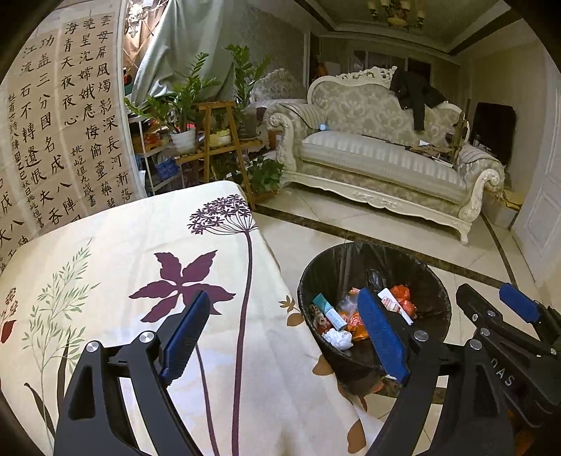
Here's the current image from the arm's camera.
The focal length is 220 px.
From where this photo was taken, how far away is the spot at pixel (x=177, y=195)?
around 41.0 centimeters
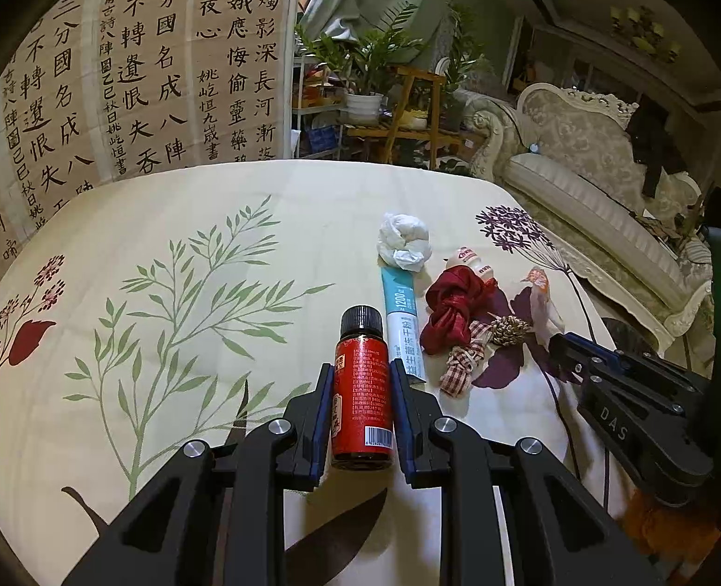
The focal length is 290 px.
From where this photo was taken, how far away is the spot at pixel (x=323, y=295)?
around 19.1 centimeters
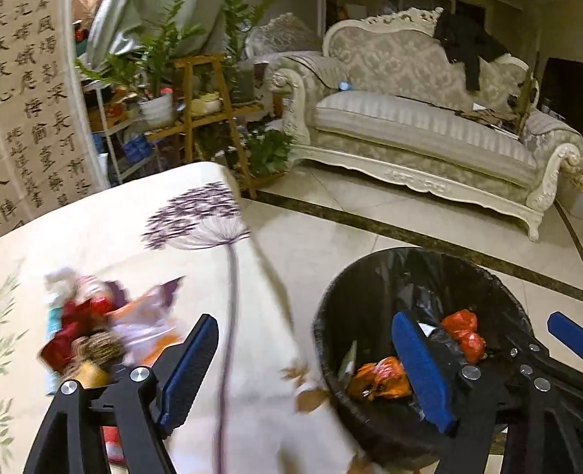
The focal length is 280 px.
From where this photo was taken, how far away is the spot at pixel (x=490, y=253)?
around 109.4 centimeters
